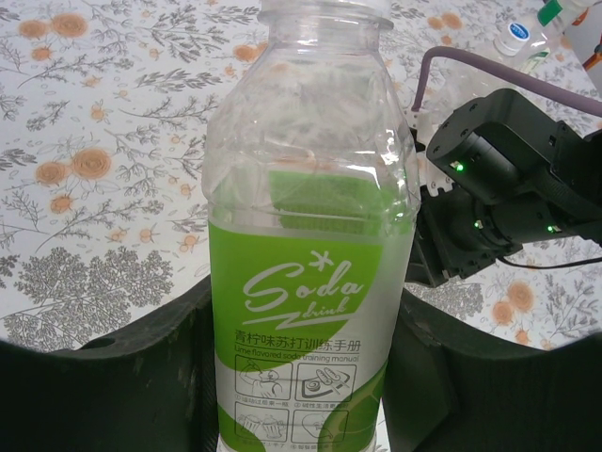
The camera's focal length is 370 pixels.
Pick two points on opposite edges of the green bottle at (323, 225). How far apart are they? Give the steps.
Actual size ≈ 5.1 cm
Edge pixels: (209, 225), (414, 225)
Size in pixels = 414 - 209 = 205 px
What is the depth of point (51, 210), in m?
0.387
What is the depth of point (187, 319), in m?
0.089
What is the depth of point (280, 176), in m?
0.082
